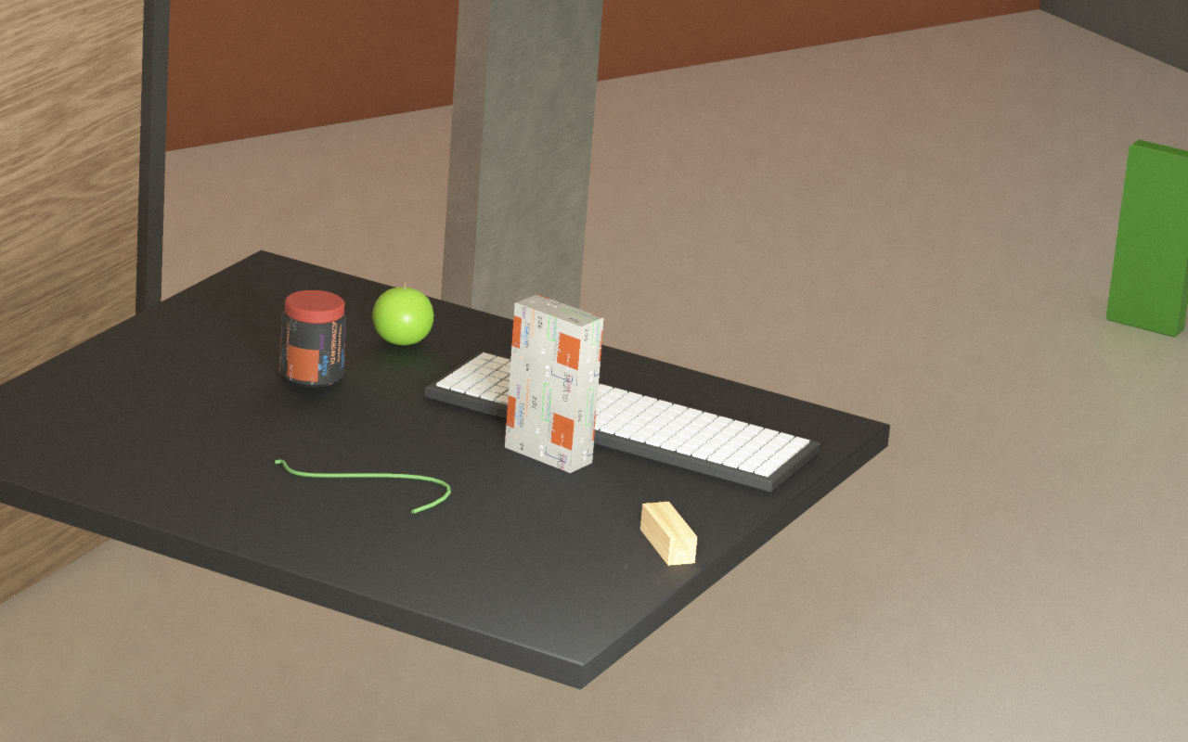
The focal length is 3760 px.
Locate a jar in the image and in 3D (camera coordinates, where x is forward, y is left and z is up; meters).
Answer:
(313, 339), at (4.237, 0.317, 0.036)

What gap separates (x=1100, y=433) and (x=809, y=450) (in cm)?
203.9

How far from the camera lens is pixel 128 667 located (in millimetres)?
5142

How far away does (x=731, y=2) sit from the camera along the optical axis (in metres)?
7.726

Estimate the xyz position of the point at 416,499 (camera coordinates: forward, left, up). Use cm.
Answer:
(401.3, 19.0, -13.7)

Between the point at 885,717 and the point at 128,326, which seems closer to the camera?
the point at 128,326

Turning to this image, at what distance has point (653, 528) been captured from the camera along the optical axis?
3944 mm

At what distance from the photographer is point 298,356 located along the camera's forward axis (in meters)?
4.248

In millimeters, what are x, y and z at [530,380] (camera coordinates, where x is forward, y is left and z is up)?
(4101, 69, -11)

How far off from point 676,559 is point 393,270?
2712 mm

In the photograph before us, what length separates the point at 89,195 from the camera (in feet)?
17.124

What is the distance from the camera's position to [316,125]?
7.212m

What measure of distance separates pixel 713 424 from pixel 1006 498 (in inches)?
68.36

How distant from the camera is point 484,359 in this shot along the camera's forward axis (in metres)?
4.337

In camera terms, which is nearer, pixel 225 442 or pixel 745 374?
pixel 225 442

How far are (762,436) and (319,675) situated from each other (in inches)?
46.22

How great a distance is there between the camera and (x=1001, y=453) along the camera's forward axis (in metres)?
6.026
